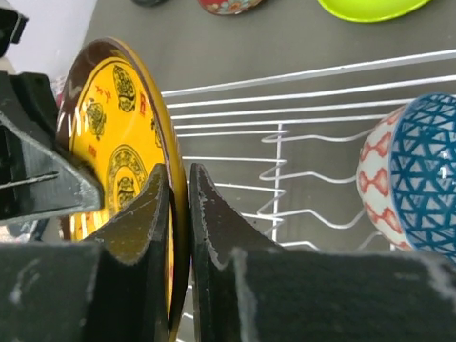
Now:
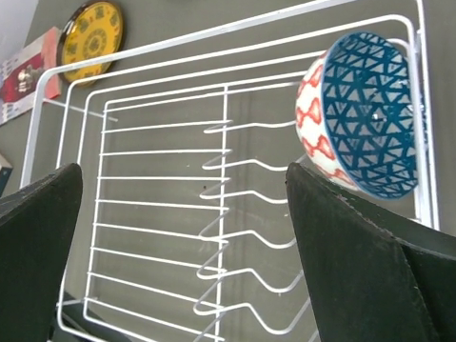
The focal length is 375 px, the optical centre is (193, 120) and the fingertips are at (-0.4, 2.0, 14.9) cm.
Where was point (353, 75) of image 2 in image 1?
[419, 130]
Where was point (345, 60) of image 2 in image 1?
[411, 117]
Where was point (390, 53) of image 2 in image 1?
out of view
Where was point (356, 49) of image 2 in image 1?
[425, 108]
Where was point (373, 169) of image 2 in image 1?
[439, 231]
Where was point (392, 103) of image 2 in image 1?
out of view
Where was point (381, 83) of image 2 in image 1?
[450, 140]
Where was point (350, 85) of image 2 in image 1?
[415, 139]
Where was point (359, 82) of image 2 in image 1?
[425, 137]
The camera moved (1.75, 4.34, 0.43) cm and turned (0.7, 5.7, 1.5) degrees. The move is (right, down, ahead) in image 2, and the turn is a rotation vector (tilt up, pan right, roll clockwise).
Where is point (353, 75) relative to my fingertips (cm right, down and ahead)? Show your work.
Match in image 1: (419, 130)
Lens distortion: small
Corrected for the turn = (419, 130) rotated by (-0.7, -5.7, -1.5) degrees = (371, 129)
Disparity in y = 129 - 75 = 54 px
Pixels from centre = 129 - 120 = 9 px
Depth = (focal length * move down - pixels from centre * move ahead) / disparity = (375 * 4.34 - 9 * 0.43) / 54 = (1627.5 - 3.87) / 54 = 1623.63 / 54 = 30.1 cm
Right of the camera ≈ 13.1 cm
Down from the camera ≈ -3.6 cm
Offset = (right, down, depth) - fingertips = (13.1, -3.6, 30.1) - (-0.4, 2.0, 14.9) = (13.5, -5.6, 15.2) cm
Is that point where the fingertips would close? no
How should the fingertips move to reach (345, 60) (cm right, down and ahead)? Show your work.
Match in image 1: (411, 117)
Lens distortion: small
Corrected for the turn = (411, 117) rotated by (-0.7, -5.7, -1.5) degrees = (364, 117)
Disparity in y = 117 - 60 = 57 px
Pixels from centre = 117 - 120 = -3 px
Depth = (focal length * move down - pixels from centre * move ahead) / disparity = (375 * 4.34 - (-3) * 0.43) / 57 = (1627.5 - (-1.29)) / 57 = 1628.79 / 57 = 28.6 cm
Right of the camera = (x - centre x) * depth / focal length = (345 - 193) * 28.6 / 375 = 11.6 cm
Down from the camera = (y - centre y) * depth / focal length = (60 - 120) * 28.6 / 375 = -4.6 cm
Offset = (right, down, depth) - fingertips = (11.6, -4.6, 28.6) - (-0.4, 2.0, 14.9) = (12.0, -6.6, 13.7) cm
Is that point where the fingertips would close? no
